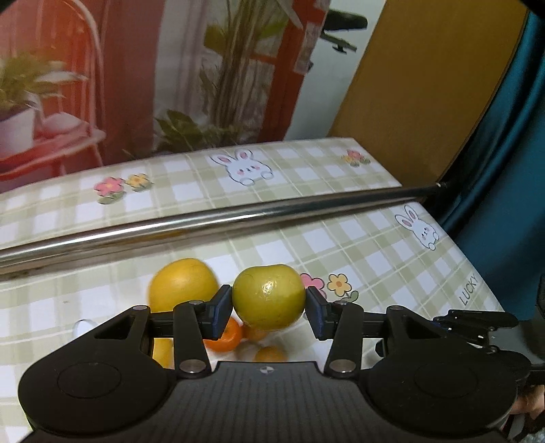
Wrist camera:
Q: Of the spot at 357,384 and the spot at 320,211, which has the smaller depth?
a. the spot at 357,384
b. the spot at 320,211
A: a
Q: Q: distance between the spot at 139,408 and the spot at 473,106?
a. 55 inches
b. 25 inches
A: b
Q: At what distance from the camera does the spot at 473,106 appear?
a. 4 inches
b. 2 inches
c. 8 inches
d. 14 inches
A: d
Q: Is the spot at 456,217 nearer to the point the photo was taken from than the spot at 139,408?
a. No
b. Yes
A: a
